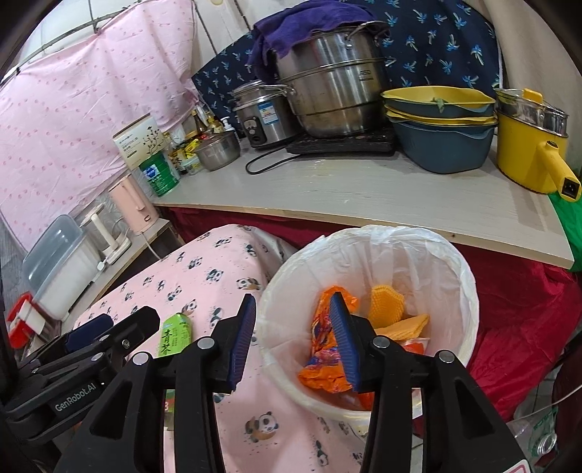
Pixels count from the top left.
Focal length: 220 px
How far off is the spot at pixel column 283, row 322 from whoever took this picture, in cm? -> 28.3 centimetres
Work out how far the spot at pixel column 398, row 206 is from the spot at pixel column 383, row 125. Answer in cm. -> 29.1 centimetres
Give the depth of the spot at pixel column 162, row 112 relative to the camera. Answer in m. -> 0.911 metres
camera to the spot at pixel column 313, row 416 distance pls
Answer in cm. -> 19.2 centimetres
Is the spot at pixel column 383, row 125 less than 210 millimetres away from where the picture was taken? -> No
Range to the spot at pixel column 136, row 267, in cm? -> 68.8 centimetres
